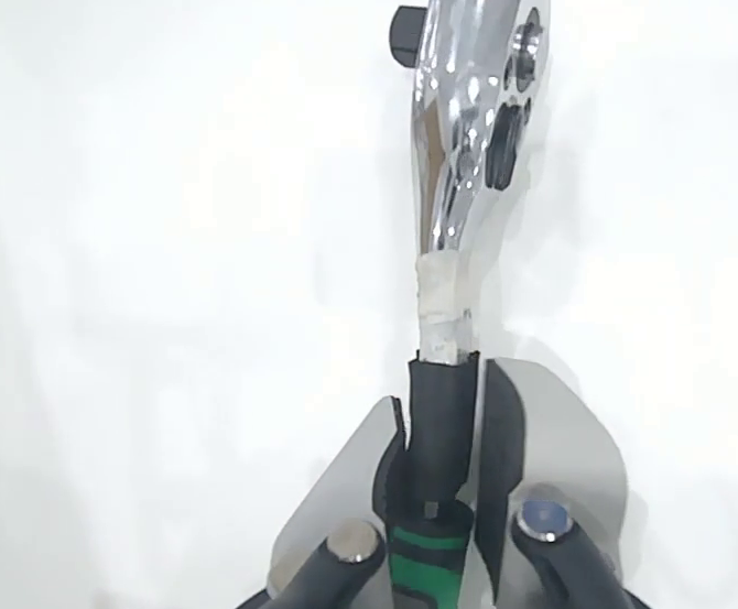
Of the spot at [149, 165] and the ratchet wrench seen at [476, 115], the shallower in depth is the ratchet wrench seen at [476, 115].
The camera's distance to the spot at [202, 8] is greater than its distance to the spot at [557, 284] by 3 centimetres.
The depth of the spot at [180, 84] is 17 centimetres.
The estimated distance from the ratchet wrench seen at [476, 115] to the spot at [202, 8] is 10 centimetres.
Out of the spot at [422, 593] and the spot at [387, 265], the one further from the camera is the spot at [387, 265].
From the viewpoint of this photo, the spot at [347, 283] is 15 centimetres away.
The spot at [557, 284] and the spot at [387, 265] are 4 centimetres apart.
